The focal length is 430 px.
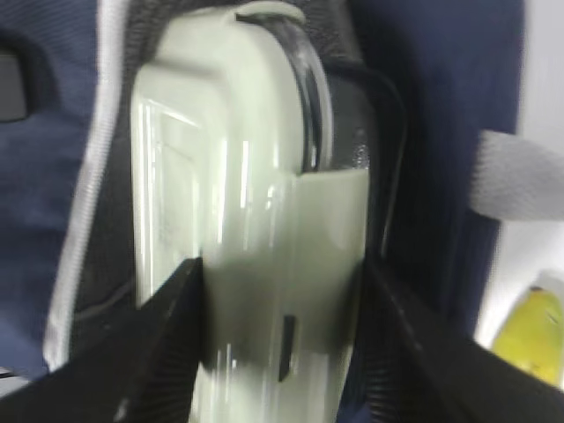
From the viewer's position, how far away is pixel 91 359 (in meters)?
0.072

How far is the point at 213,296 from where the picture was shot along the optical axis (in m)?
0.103

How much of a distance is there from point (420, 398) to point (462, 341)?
16 millimetres

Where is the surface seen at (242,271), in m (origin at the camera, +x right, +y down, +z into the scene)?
(-0.009, 0.017, 0.096)

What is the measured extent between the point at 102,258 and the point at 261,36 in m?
0.114

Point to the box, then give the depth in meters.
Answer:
(248,203), 0.092 meters

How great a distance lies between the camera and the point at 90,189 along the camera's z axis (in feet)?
0.518

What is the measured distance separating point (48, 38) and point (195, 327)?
0.107m

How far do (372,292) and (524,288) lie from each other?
19.5cm

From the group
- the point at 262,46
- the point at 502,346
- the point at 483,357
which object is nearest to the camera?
the point at 483,357

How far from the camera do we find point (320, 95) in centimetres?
9.4

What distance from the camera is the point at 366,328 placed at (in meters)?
0.101

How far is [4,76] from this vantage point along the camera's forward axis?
136 millimetres

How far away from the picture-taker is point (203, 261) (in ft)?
0.349

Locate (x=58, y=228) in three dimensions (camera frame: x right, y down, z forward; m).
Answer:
(-0.084, 0.012, 0.162)

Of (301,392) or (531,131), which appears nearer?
(301,392)

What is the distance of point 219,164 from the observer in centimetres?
9.4

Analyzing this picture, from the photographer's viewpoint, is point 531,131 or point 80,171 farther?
point 531,131
